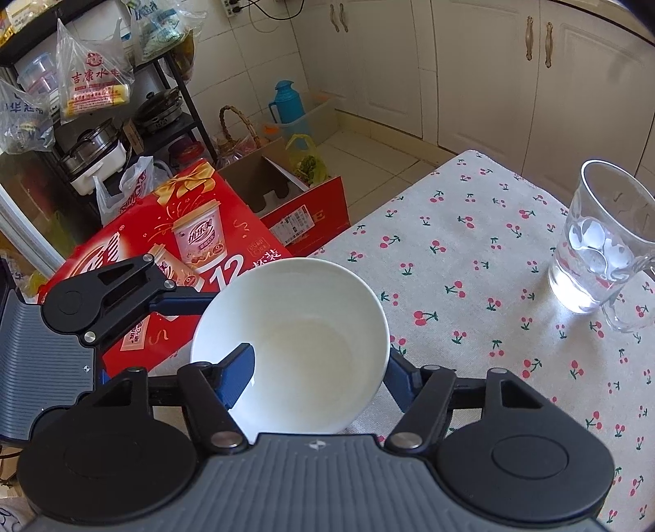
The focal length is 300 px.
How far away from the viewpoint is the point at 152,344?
0.27 metres

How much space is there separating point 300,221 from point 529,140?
77.2 centimetres

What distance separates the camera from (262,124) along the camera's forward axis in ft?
4.51

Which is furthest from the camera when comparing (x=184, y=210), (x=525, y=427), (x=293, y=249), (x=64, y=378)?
(x=293, y=249)

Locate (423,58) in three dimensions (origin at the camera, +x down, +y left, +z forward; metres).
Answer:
(-0.790, -0.377, 0.823)

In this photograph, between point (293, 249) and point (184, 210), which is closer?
point (184, 210)

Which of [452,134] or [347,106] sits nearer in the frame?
[452,134]

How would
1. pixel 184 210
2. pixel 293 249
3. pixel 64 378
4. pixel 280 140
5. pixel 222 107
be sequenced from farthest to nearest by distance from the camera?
pixel 222 107 > pixel 280 140 > pixel 293 249 > pixel 184 210 > pixel 64 378

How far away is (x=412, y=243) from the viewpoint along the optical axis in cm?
24.4

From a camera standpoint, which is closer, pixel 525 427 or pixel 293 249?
pixel 525 427

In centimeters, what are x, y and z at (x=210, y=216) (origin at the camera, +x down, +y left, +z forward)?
(-8.2, 13.6, 36.8)

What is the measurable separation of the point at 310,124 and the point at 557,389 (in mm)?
1449

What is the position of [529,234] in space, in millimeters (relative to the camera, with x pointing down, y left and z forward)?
(-41, -190, 223)

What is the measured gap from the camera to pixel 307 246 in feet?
2.46

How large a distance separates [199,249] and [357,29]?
1.19 metres

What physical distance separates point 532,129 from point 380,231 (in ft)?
2.79

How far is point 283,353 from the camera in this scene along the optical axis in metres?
0.17

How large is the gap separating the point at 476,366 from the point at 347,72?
1.43m

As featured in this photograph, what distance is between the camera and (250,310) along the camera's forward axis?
168mm

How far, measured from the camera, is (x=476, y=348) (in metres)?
0.18

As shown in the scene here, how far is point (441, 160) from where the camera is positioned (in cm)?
110.5

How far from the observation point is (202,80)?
114.0 cm

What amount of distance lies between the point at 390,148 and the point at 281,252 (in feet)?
4.00
